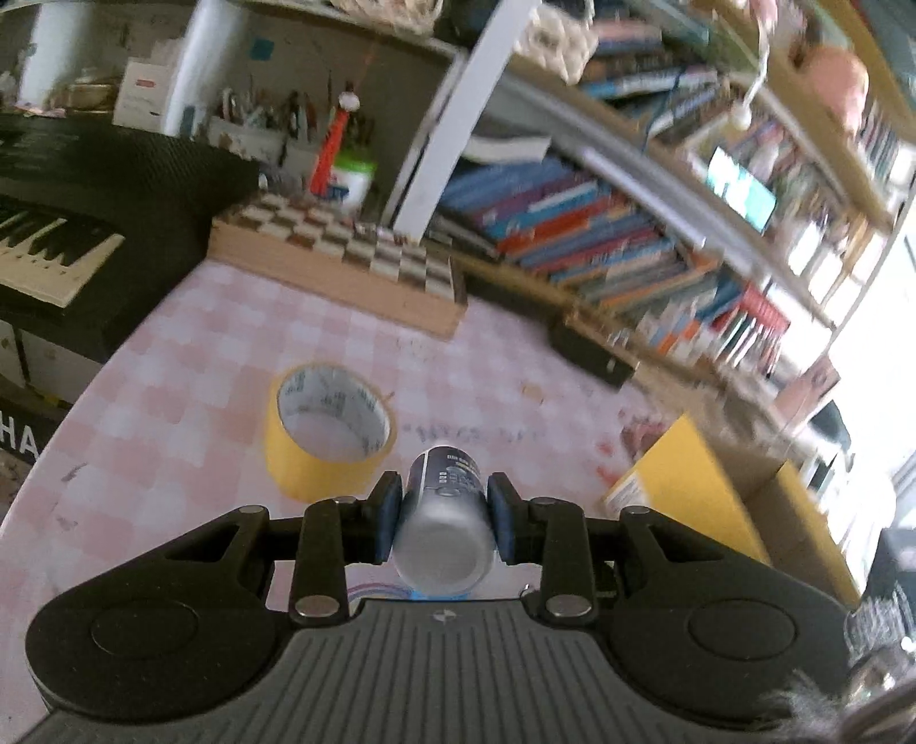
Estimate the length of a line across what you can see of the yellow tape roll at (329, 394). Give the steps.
Actual span ≈ 8.0 cm
Edges: (265, 433), (395, 433)
Apparent span = 395 - 265 = 130 px
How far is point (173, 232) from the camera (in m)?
0.339
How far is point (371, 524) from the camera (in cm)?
10.0
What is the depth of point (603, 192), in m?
0.588
